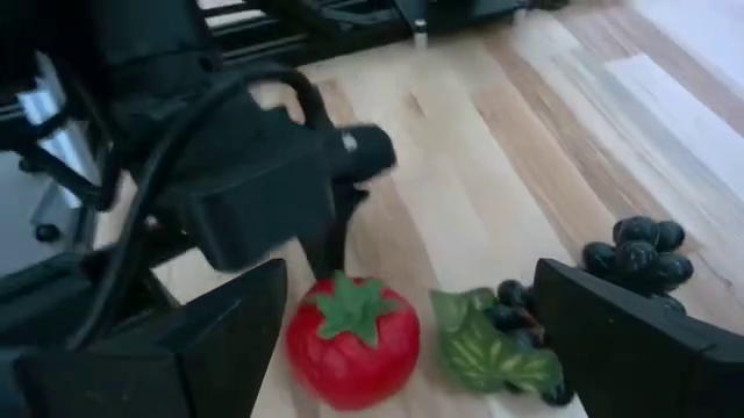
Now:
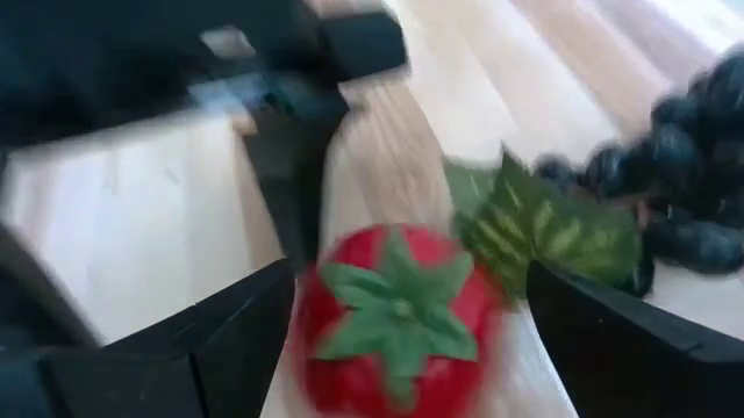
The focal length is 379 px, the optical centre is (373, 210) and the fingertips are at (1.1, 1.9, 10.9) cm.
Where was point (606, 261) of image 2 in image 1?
[540, 376]
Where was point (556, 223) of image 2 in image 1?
[505, 353]
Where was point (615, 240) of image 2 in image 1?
[550, 365]
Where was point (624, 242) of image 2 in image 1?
[551, 366]
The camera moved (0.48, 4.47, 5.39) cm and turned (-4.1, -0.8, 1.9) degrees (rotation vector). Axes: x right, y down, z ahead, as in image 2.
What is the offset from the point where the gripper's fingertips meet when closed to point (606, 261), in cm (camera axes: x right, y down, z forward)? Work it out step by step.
In image 1: (540, 376)
Lens distortion: small
Without the rotation = (540, 376) rotated by (4.1, 0.8, -1.9) degrees = (547, 340)
Shift in y = 340 - 261 = 79 px
Pixels from centre = 340 - 210 = 130 px
Depth = (focal length × move down - pixels from centre × move ahead) / shift = (379 × 4.47 - 130 × 5.39) / 79 = (1694.13 - 700.7) / 79 = 993.43 / 79 = 12.6 cm
Right of the camera = (x - centre x) × depth / focal length = (606 - 373) × 12.6 / 379 = 7.7 cm
Down from the camera = (y - centre y) × depth / focal length = (261 - 210) × 12.6 / 379 = 1.7 cm
From the fingertips = (right, down, depth) - fingertips = (7.7, 1.7, 12.6) - (1.1, 1.9, 10.9) = (6.6, -0.2, 1.7) cm
Between the fingers? no
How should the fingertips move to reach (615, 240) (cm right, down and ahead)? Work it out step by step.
In image 1: (550, 365)
Lens distortion: small
Without the rotation = (550, 365) rotated by (4.1, 0.8, -1.9) degrees = (556, 329)
Shift in y = 329 - 240 = 89 px
Pixels from centre = 329 - 210 = 119 px
Depth = (focal length × move down - pixels from centre × move ahead) / shift = (379 × 4.47 - 119 × 5.39) / 89 = (1694.13 - 641.41) / 89 = 1052.72 / 89 = 11.8 cm
Right of the camera = (x - centre x) × depth / focal length = (615 - 373) × 11.8 / 379 = 7.5 cm
Down from the camera = (y - centre y) × depth / focal length = (240 - 210) × 11.8 / 379 = 0.9 cm
From the fingertips = (right, down, depth) - fingertips = (7.5, 0.9, 11.8) - (1.1, 1.9, 10.9) = (6.4, -1.0, 0.9) cm
Between the fingers? no
